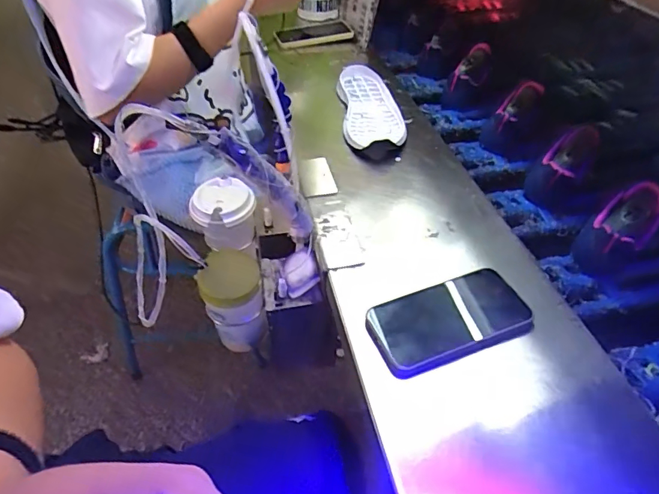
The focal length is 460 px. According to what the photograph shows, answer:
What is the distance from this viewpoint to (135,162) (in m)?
0.798

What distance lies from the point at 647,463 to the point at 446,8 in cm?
135.9

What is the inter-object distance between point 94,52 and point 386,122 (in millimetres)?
437

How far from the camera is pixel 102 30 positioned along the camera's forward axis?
546 millimetres

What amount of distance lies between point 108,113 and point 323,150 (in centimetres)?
32.2

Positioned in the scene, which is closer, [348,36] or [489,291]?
[489,291]

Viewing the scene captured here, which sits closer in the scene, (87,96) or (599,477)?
(599,477)

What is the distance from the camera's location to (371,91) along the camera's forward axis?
33.56 inches

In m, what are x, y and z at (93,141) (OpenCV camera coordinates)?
(-0.438, -0.195, 0.852)

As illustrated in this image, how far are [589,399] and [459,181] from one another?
0.327 m

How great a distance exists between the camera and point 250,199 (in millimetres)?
646

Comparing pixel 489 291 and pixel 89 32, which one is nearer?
pixel 489 291

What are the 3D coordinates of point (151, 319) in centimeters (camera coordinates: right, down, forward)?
(-26.2, 10.6, 67.4)

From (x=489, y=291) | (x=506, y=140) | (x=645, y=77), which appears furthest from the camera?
(x=645, y=77)

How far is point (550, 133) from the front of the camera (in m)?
0.824

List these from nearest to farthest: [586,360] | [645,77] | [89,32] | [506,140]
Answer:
[586,360], [89,32], [506,140], [645,77]

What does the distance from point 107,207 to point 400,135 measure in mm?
802

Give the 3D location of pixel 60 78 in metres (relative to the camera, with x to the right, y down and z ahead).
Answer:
(-0.427, -0.267, 0.730)

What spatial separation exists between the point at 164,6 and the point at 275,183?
37.6 centimetres

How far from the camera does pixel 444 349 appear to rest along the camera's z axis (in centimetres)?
43.9

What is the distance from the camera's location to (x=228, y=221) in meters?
0.626

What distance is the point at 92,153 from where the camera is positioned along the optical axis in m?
0.878

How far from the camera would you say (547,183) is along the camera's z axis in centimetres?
65.1
